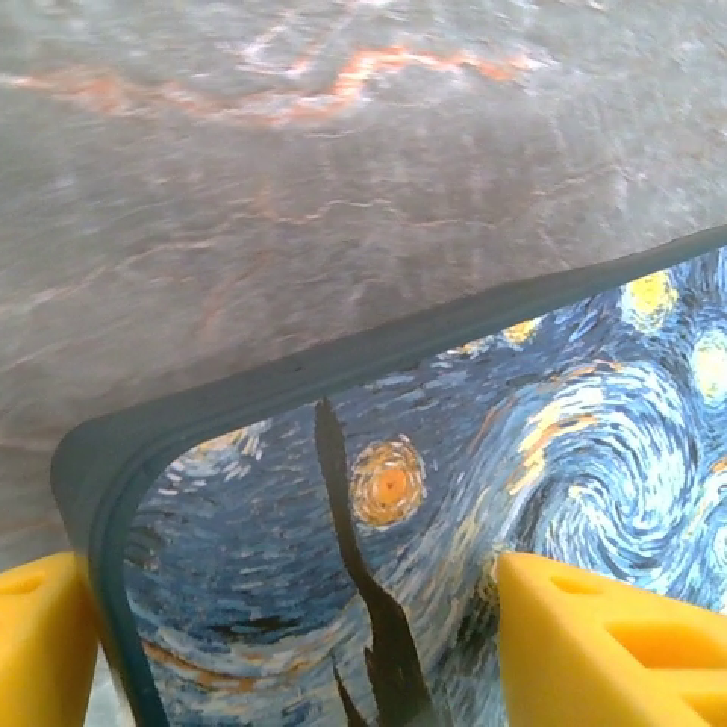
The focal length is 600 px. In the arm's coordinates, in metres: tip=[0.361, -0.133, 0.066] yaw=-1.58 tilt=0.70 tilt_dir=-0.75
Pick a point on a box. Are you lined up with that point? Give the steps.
Box: pixel (446, 500)
Where the gripper would land if lowered vertically: (294, 585)
Error right in the image ≈ 0.018 m
Error up in the image ≈ 0.014 m
Image right, in the arm's axes = (cos(yaw), sin(yaw)) = (cos(-1.58), sin(-1.58)) = (-0.009, -1.000)
Image up, in the arm's axes = (-sin(yaw), cos(yaw)) = (1.000, -0.009)
Move = error right × image right + error up × image up = 0.018 × (-0.009, -1.000) + 0.014 × (1.000, -0.009) = (0.014, -0.018) m
Goal = tip + move = (0.361, -0.133) + (0.014, -0.018) = (0.375, -0.151) m
Length of the move = √(0.014² + (-0.018)²) = 0.023 m
Lined up (within 0.02 m)? 0.023 ≥ 0.02, so no
